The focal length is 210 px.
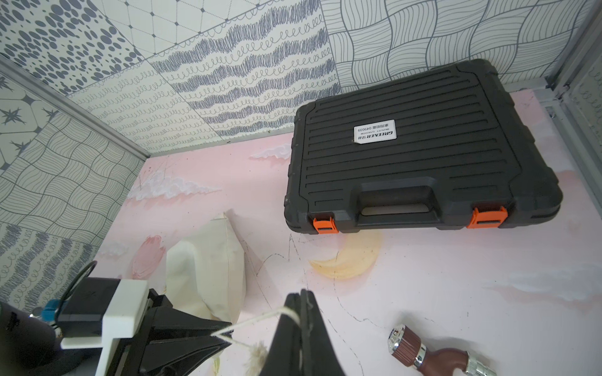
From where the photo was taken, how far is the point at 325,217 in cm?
35.2

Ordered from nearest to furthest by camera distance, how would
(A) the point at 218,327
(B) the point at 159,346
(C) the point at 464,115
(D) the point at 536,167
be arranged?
(B) the point at 159,346 → (A) the point at 218,327 → (D) the point at 536,167 → (C) the point at 464,115

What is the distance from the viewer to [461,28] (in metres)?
0.36

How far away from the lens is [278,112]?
22.46 inches

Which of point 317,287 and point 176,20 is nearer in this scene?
point 317,287

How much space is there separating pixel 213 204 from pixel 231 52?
1.124 feet

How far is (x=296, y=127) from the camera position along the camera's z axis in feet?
1.53

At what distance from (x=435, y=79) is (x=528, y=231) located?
26.4 cm

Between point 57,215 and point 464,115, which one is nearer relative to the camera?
point 464,115

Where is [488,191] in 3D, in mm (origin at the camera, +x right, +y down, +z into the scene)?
(244, 9, 270)

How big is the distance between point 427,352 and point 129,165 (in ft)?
3.34

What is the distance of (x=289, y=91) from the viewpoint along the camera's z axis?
1.668 ft

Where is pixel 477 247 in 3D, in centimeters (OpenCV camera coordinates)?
(26.6, 8.8, 31.0)

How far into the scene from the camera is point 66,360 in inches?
7.62

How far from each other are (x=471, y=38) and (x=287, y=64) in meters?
0.34

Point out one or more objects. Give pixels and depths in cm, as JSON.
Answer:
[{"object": "soil bag", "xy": [209, 267], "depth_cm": 39.4}]

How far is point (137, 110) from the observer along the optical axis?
645 mm

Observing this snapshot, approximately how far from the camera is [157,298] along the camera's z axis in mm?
249
